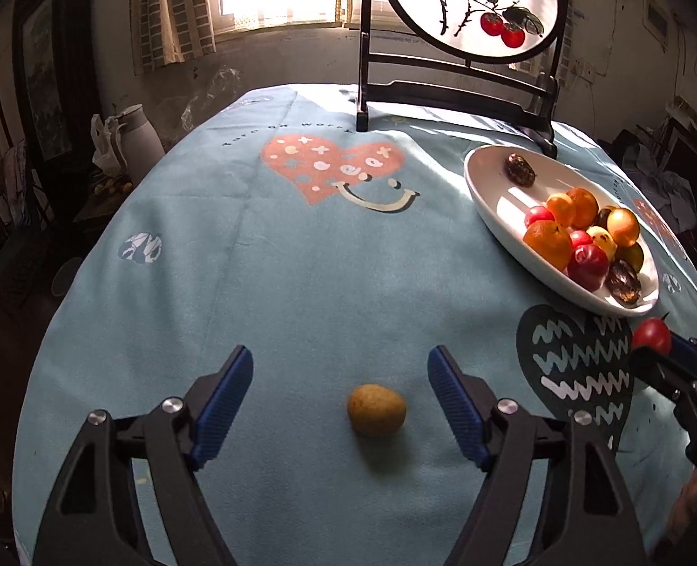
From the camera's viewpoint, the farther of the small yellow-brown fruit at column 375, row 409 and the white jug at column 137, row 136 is the white jug.
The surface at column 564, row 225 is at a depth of 21.7 centimeters.
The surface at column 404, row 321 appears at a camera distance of 17.2 centimeters.
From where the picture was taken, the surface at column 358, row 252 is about 20.6 centimeters away.
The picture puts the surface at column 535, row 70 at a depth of 59.5 centimeters.
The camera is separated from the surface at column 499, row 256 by 21.0 centimeters.
